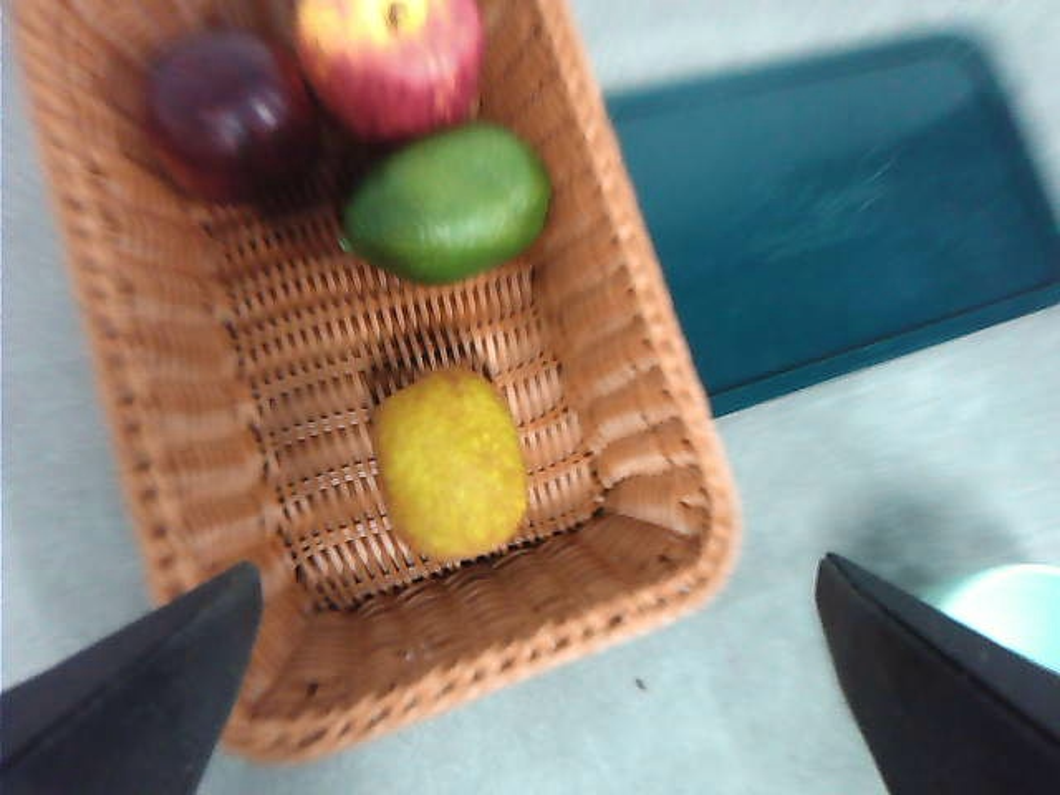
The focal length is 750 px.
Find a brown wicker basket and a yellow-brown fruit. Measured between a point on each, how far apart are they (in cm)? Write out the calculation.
Brown wicker basket: at (638, 315), depth ≈ 28.4 cm
Yellow-brown fruit: at (448, 461), depth ≈ 26.4 cm
Gap in the image plane ≈ 8.8 cm
Depth gap = 28.4 - 26.4 = 2.0 cm
Distance = sqrt(gap in the image plane^2 + depth gap^2) = sqrt(8.8^2 + 2.0^2) = 9.0 cm
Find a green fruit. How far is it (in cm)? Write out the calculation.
Pixel: (448, 201)
Edge pixels: (355, 251), (543, 163)
Size in the image = sqrt((543 - 355)^2 + (251 - 163)^2) = 208 px
Actual size ≈ 8.1 cm
Depth = focal length * actual size / size in the image = 750 * 8.1 / 208 = 29.2 cm
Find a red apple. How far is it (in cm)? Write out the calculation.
Pixel: (391, 62)
Edge pixels: (305, 69), (479, 69)
Size in the image = 479 - 305 = 174 px
Actual size ≈ 6.3 cm
Depth = focal length * actual size / size in the image = 750 * 6.3 / 174 = 27.2 cm
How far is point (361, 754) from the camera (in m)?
0.295
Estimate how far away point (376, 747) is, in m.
0.296
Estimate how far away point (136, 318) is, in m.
0.254
